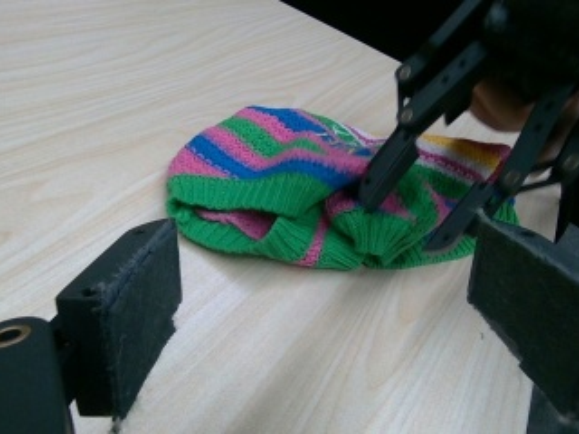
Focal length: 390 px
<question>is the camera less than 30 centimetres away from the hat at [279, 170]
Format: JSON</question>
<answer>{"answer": true}</answer>
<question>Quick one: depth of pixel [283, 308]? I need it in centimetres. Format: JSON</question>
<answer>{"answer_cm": 18.9}</answer>
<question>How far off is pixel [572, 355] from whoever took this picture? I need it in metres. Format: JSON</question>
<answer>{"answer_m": 0.063}</answer>
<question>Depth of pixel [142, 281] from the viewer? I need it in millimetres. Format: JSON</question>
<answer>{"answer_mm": 77}</answer>
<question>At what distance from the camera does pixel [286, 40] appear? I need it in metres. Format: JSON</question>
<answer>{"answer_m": 0.433}</answer>
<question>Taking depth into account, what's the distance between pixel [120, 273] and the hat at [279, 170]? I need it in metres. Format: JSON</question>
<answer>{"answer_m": 0.143}</answer>
